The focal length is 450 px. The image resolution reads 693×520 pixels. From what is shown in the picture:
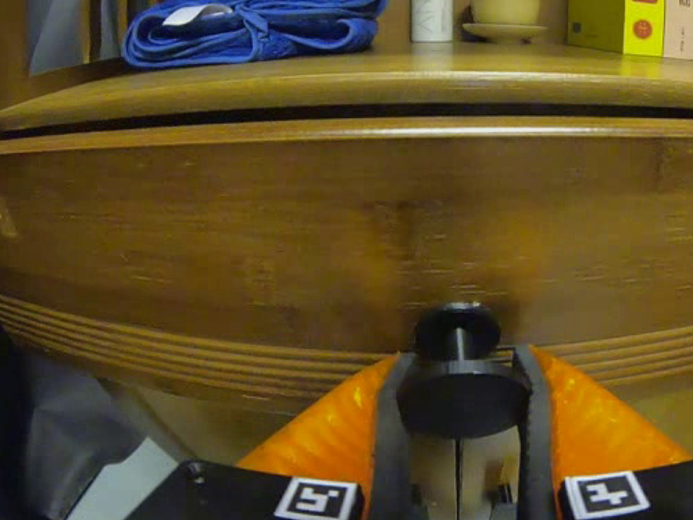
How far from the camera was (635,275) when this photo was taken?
5.06 inches

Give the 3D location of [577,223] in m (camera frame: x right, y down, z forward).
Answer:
(0.067, -0.011, 0.120)

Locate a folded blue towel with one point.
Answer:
(257, 15)

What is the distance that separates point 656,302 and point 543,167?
77 millimetres

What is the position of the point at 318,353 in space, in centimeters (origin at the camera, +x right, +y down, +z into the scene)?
(-1.1, 3.9, 16.5)

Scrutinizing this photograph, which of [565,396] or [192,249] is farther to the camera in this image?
[192,249]

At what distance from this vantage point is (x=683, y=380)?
0.489 feet

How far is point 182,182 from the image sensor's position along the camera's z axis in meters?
0.134

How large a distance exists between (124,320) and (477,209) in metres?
0.153

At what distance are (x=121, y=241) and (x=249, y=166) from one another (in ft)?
0.219

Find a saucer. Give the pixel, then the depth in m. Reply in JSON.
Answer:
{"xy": [506, 31], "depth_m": 0.387}

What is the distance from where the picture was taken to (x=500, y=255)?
130 millimetres

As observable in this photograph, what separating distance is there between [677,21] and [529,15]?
0.164 metres

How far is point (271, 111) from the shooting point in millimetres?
130

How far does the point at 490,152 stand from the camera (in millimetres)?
112

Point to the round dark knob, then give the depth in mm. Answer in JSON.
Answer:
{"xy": [458, 367], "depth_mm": 113}

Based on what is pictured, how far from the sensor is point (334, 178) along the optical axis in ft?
0.408

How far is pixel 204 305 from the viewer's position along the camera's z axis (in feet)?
0.532

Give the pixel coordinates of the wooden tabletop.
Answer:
(454, 78)

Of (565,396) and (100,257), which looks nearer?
(565,396)
